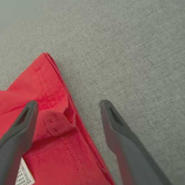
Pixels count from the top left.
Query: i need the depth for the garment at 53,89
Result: 5.1 in
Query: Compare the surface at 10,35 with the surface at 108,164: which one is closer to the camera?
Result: the surface at 108,164
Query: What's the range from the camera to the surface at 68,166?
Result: 4.3 in
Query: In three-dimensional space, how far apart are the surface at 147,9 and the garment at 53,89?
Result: 4.3 in
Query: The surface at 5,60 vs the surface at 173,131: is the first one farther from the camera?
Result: yes
